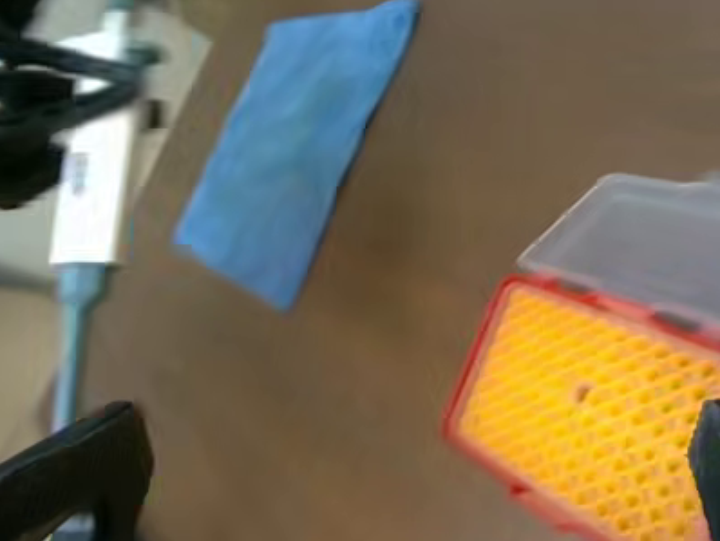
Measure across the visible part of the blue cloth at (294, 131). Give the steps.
Actual size ≈ 30.6 cm
Endpoints: (229, 278), (347, 13)
Apparent size = √((347 − 229)² + (278 − 13)²) = 290 px
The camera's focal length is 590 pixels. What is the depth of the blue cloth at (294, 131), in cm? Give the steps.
Distance from the camera = focal length × actual size / apparent size = 590 × 30.6 / 290 = 62.3 cm
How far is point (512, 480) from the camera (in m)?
0.252
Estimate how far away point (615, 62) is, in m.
0.372
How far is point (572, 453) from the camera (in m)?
0.238
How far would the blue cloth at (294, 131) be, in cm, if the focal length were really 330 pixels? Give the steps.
Distance from the camera = focal length × actual size / apparent size = 330 × 30.6 / 290 = 34.8 cm
